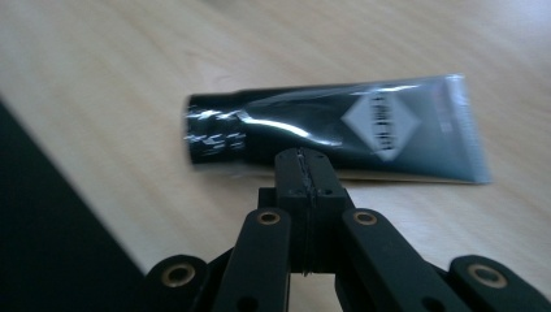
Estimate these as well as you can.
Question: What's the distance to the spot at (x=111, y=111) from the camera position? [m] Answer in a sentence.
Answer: I'd say 0.169 meters.

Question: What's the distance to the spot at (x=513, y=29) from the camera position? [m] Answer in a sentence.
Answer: I'd say 0.171 meters.

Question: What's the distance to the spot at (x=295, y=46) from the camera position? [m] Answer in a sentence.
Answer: I'd say 0.177 meters.

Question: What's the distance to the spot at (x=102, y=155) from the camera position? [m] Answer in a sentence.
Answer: I'd say 0.160 meters.

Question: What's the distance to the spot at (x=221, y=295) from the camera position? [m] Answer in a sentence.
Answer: I'd say 0.048 meters.

